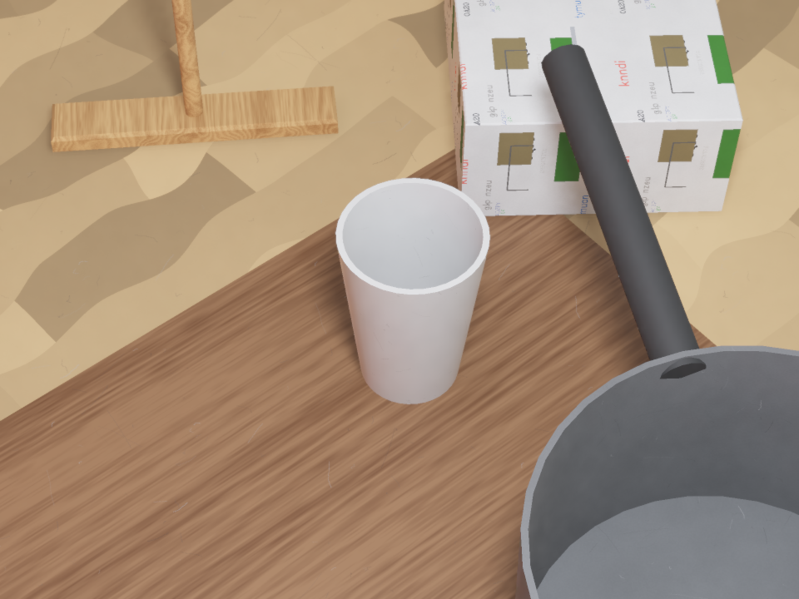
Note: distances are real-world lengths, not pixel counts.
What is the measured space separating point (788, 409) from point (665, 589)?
0.333 ft

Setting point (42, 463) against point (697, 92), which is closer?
point (42, 463)

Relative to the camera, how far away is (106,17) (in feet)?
3.39

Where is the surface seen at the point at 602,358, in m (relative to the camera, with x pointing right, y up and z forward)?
(0.104, -0.030, 0.874)

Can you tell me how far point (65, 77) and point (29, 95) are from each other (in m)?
0.02

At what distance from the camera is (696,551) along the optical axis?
79.9cm

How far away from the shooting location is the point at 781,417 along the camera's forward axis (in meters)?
0.77

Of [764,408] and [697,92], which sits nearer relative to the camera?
[764,408]

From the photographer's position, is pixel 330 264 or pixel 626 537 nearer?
pixel 626 537

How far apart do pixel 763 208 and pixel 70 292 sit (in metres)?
0.38

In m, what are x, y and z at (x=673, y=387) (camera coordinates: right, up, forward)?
(0.119, -0.038, 0.747)

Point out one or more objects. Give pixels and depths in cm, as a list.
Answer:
- cup [411, 255]: 84.7 cm

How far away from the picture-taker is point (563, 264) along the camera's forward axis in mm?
913

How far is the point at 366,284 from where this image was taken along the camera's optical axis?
77.6 centimetres

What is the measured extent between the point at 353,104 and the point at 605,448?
0.31m

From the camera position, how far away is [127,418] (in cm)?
84.8

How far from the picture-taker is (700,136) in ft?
2.92

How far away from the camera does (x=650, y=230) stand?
30.10 inches
